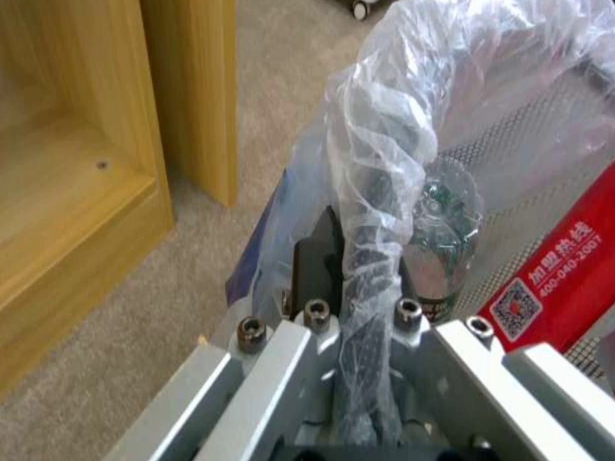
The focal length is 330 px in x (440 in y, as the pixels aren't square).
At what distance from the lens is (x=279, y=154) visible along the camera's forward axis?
0.77m

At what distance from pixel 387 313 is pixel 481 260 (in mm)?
137

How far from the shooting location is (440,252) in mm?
192

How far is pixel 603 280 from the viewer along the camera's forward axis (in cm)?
16.3

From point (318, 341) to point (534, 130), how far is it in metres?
0.15

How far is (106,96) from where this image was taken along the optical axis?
1.414 feet

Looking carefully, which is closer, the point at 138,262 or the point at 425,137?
the point at 425,137

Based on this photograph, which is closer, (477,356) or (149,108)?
(477,356)

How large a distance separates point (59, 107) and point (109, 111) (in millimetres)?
127

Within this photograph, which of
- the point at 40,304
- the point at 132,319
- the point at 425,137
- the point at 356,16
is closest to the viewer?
the point at 425,137

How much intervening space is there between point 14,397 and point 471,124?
507 millimetres

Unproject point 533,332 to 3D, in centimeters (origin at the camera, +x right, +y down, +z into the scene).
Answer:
(12.7, 4.3, 17.9)

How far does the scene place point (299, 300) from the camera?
0.11m

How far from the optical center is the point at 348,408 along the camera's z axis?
9.6 centimetres

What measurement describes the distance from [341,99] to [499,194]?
0.13m

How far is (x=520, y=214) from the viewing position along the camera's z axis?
19.7cm

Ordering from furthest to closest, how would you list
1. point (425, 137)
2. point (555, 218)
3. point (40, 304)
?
1. point (40, 304)
2. point (555, 218)
3. point (425, 137)

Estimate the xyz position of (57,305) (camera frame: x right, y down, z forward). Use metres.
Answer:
(-0.302, 0.068, 0.389)

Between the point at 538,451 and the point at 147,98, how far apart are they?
44.0 cm

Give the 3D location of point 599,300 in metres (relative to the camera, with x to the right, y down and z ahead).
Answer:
(0.152, 0.027, 0.165)

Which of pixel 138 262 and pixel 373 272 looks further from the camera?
pixel 138 262

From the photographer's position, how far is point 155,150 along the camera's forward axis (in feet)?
1.43

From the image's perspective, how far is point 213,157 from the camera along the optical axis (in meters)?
0.52
